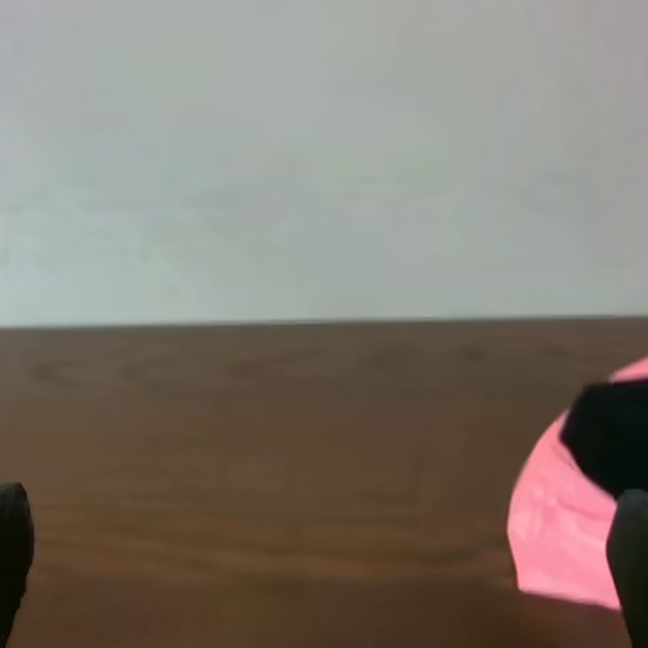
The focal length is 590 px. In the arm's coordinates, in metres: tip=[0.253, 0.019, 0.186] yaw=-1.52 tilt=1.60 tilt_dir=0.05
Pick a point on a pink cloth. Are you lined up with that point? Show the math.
Pink cloth: pixel (560, 506)
Spot straight below the gripper: below the picture
Offset right in the picture ≈ 0.129 m
Offset up in the picture ≈ 0.218 m
Picture right, in the arm's axes = (cos(yaw), sin(yaw)) = (cos(-1.52), sin(-1.52)) = (0.051, -0.999)
Picture up, in the arm's axes = (-sin(yaw), cos(yaw)) = (0.999, 0.051)
Move = offset right × picture right + offset up × picture up = 0.129 × (0.051, -0.999) + 0.218 × (0.999, 0.051) = (0.224, -0.118) m
New position = tip + move = (0.253, 0.019) + (0.224, -0.118) = (0.477, -0.099) m
Length of the move = √(0.224² + (-0.118)²) = 0.253 m
Lined up (within 0.02 m)? 0.253 ≥ 0.02, so no
